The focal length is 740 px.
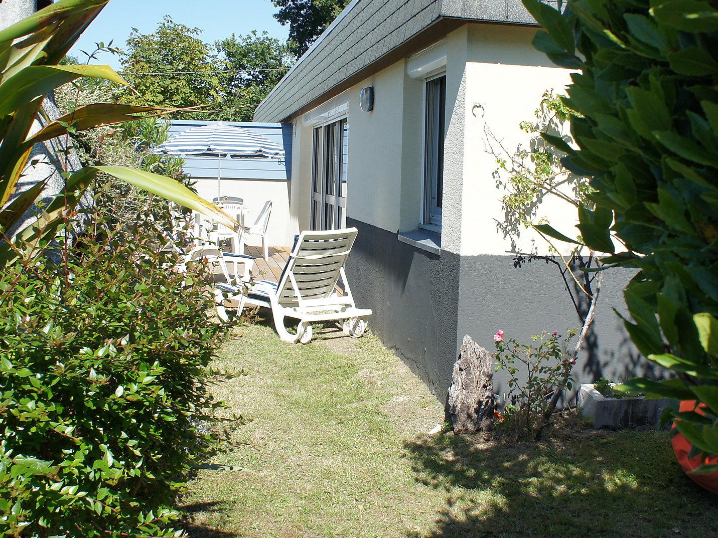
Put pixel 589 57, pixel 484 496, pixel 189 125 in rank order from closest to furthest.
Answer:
pixel 589 57
pixel 484 496
pixel 189 125

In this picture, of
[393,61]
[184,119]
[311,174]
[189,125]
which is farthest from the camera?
[184,119]

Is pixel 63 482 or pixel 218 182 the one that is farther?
pixel 218 182

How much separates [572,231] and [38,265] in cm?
421

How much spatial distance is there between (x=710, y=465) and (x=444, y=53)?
5.30m

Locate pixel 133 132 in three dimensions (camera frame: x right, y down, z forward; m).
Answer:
(-2.39, -1.45, 7.89)

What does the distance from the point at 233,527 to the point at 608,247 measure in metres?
3.04

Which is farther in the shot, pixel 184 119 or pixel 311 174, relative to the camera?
pixel 184 119

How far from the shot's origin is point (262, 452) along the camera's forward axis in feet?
16.6

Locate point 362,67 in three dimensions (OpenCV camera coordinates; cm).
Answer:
(3, -214, 781)

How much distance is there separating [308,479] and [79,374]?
267 centimetres

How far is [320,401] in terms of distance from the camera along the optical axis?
6102mm

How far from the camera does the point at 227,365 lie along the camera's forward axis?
6.74 m

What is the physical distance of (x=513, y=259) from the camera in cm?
564

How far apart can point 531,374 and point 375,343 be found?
2976mm

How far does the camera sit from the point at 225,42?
42005mm

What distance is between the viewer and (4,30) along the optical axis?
2642 millimetres

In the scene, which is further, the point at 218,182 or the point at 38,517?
the point at 218,182

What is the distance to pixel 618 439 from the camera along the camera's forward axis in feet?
17.0

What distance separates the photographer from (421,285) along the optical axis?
6.63 meters

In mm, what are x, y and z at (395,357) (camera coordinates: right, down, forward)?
(364, 879, 7474)

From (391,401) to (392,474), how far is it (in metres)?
1.46

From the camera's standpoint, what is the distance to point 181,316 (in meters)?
2.60
